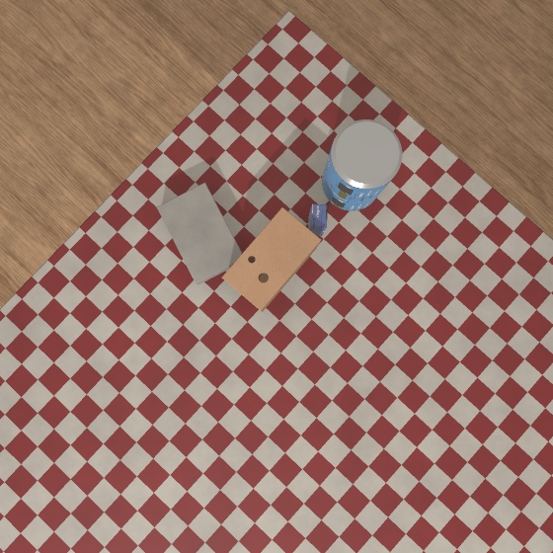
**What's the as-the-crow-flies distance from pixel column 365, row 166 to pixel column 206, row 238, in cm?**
20.5

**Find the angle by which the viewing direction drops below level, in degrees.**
85

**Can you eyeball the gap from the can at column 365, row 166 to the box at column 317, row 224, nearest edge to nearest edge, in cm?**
1.9

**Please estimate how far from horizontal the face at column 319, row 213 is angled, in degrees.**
0

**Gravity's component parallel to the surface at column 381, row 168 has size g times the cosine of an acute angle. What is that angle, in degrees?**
90

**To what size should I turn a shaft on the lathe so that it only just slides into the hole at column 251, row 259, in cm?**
0.8

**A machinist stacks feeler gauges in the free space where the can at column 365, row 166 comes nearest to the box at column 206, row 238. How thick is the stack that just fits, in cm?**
12.5

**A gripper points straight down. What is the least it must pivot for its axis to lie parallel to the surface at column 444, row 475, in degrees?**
90

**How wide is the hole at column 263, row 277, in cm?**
1.1

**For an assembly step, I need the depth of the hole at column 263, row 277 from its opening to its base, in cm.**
2.2

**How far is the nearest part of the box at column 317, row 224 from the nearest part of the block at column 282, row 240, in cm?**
0.6

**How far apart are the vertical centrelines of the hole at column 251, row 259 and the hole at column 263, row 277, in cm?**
2.4

